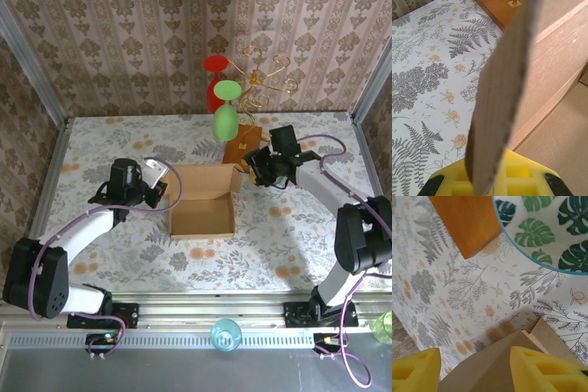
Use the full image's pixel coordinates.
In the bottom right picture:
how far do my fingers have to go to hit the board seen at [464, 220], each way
left 0 in, then up 3 in, then forward 6 in

